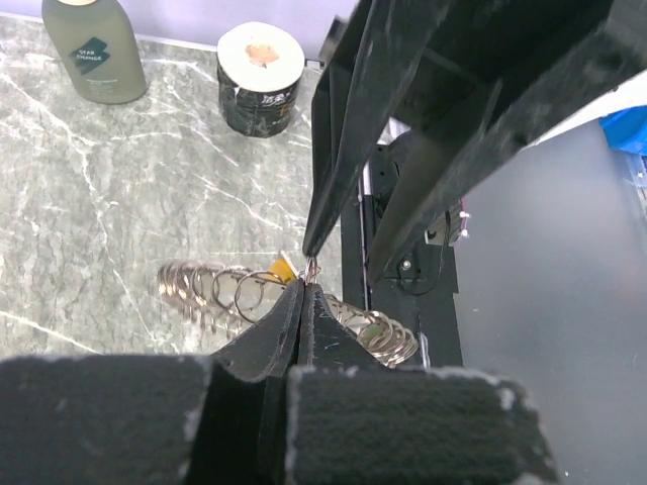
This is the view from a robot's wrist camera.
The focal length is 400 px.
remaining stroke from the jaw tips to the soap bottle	35 cm
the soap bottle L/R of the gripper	left
